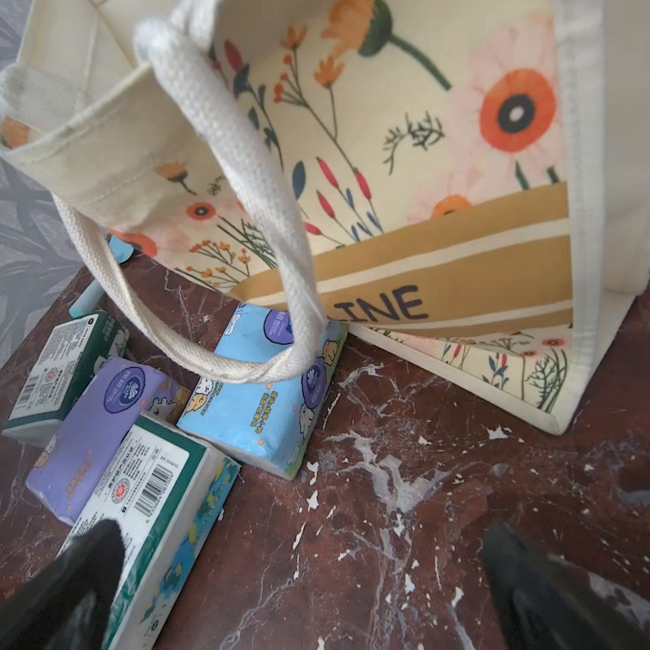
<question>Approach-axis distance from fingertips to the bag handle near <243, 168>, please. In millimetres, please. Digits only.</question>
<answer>52</answer>
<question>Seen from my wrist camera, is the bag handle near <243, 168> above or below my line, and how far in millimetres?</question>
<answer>up: 79</answer>
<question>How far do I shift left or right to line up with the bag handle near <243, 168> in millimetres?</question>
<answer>left: 17</answer>
